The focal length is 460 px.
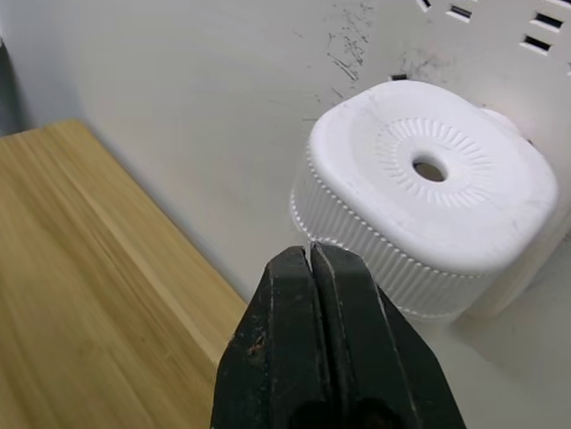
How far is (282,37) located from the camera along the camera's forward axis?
0.738 feet

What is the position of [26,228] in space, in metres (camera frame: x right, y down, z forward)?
(-0.238, 0.013, 0.413)

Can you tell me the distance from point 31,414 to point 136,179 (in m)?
0.26

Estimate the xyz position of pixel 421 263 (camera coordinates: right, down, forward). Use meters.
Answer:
(0.028, 0.010, 0.093)

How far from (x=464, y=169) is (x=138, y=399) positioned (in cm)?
27.8

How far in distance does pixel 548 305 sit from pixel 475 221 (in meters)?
0.08

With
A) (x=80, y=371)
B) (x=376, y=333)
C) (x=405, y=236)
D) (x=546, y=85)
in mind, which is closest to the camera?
(x=376, y=333)

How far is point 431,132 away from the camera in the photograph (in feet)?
0.39

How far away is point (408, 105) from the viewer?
0.400ft

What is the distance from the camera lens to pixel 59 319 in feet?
1.13

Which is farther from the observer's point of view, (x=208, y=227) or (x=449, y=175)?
(x=208, y=227)

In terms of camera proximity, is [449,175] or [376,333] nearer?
[376,333]

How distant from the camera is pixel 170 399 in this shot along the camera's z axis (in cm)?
31.0

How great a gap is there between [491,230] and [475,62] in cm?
5.9

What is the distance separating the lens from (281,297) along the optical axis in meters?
0.07

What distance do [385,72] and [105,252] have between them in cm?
31.8

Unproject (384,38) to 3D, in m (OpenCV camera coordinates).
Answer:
(0.034, -0.060, 0.157)

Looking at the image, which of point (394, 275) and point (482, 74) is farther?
point (482, 74)

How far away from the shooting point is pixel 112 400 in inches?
11.93

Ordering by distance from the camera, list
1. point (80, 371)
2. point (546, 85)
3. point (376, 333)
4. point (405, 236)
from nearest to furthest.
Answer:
point (376, 333) < point (405, 236) < point (546, 85) < point (80, 371)

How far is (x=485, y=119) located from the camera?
122mm

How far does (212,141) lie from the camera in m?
0.34

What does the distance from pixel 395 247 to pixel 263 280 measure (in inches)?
1.20
